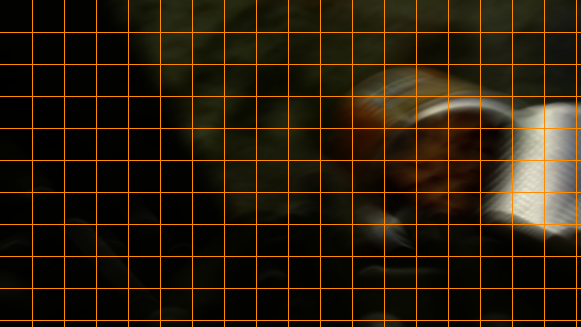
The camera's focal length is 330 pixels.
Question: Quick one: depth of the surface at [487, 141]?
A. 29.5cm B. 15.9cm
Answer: B

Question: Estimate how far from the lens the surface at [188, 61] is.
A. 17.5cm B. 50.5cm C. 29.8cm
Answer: A

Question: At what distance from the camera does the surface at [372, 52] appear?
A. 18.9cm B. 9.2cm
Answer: A

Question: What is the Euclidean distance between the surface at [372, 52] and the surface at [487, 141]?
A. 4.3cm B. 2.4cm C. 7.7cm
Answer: C

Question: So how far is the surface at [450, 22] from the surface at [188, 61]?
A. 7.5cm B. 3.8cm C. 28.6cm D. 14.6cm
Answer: D

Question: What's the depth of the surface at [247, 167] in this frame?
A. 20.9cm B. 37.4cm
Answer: A

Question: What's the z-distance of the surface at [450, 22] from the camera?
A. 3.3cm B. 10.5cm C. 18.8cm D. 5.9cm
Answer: C

